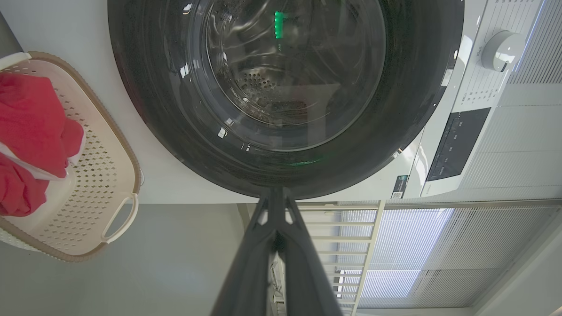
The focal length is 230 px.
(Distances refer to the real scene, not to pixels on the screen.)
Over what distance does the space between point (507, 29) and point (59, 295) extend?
3.093 feet

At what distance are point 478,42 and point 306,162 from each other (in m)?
0.345

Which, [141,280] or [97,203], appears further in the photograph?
[141,280]

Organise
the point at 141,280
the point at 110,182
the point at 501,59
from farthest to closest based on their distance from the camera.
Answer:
the point at 141,280 > the point at 110,182 > the point at 501,59

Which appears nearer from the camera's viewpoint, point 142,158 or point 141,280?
point 142,158

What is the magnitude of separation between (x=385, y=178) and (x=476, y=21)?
1.000 feet

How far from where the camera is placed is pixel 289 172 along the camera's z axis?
486 millimetres

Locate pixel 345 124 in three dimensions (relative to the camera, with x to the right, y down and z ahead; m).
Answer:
(0.125, -0.064, 0.446)

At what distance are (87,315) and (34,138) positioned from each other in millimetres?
455

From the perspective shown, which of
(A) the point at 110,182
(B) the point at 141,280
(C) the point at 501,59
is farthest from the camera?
(B) the point at 141,280

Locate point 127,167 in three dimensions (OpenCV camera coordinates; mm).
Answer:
(-329, 19, 475)

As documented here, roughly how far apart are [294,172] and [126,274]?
57.0 centimetres

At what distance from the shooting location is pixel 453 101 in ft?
1.336

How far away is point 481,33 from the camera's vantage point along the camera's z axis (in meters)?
0.352

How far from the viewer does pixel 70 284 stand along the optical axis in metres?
0.437

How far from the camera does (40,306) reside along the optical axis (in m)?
0.373

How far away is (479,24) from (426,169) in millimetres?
265

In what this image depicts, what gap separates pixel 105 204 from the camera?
0.482 meters

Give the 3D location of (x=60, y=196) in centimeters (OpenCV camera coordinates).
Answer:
(-45.0, 7.7, 43.3)

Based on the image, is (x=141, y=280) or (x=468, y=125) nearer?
(x=468, y=125)

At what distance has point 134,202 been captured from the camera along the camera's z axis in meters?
0.486

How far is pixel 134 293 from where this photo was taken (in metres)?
0.632

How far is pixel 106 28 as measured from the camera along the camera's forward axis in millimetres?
384
